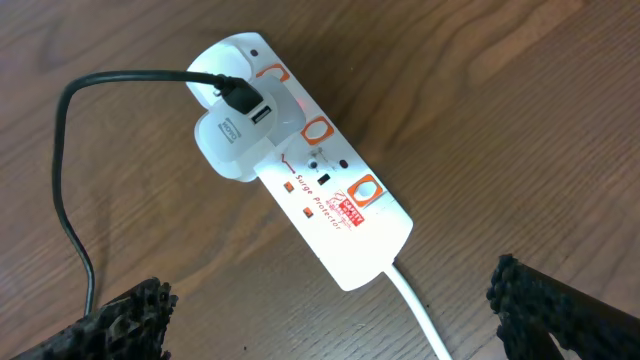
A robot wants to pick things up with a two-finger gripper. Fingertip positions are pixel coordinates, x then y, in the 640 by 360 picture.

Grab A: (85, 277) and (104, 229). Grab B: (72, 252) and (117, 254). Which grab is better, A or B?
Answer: B

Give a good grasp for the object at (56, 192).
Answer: [[77, 224], [110, 222]]

